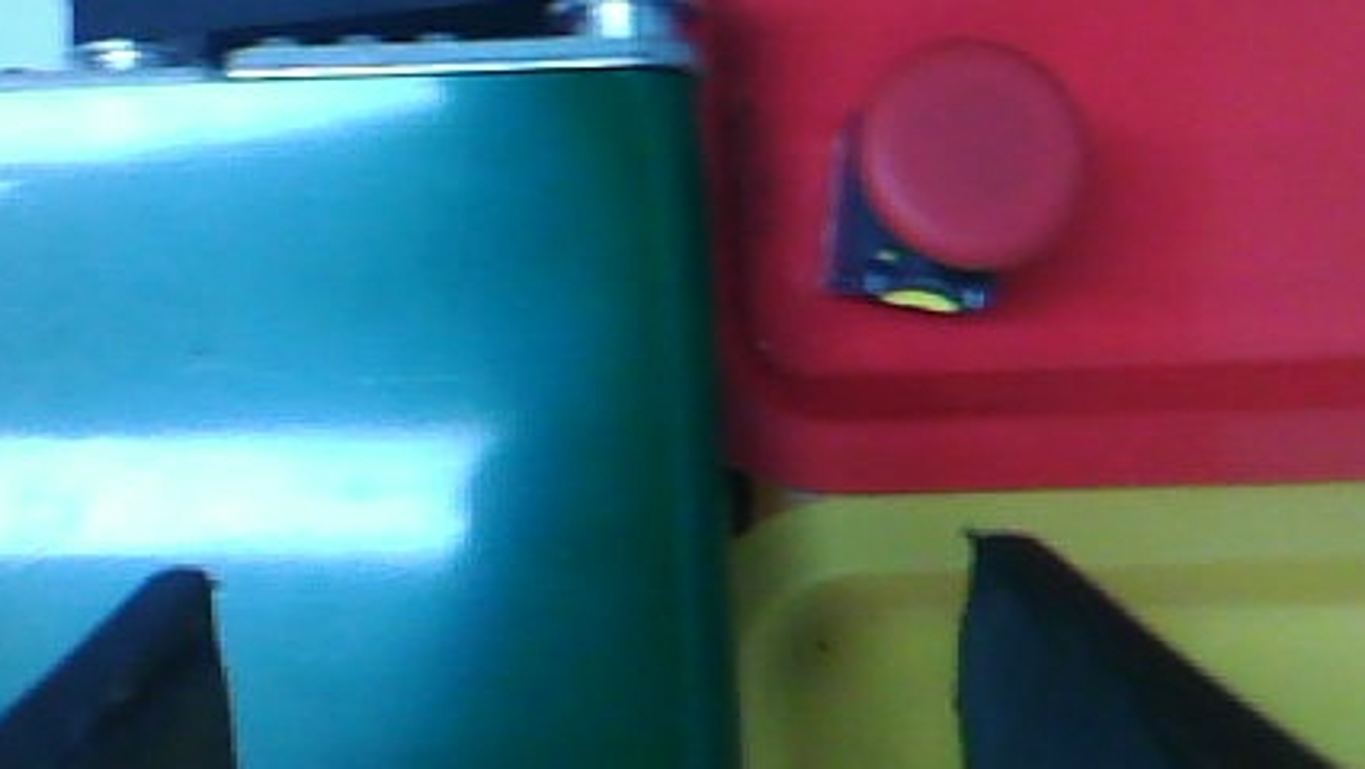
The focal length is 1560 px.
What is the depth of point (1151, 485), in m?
0.298
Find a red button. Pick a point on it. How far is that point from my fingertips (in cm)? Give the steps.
Where the fingertips would meet: at (606, 674), depth ≈ 11.7 cm
Red button: at (966, 136), depth ≈ 26.3 cm
Ahead = object depth - fingertip depth = 26.3 - 11.7 = 14.6 cm
Right of the fingertips ≈ 6.1 cm
Down from the fingertips ≈ -5.1 cm
Straight-line distance = sqrt(ahead^2 + right^2 + down^2) = sqrt(14.6^2 + 6.1^2 + (-5.1)^2) = 16.6 cm
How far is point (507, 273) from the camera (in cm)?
26.7
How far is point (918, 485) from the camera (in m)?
0.300
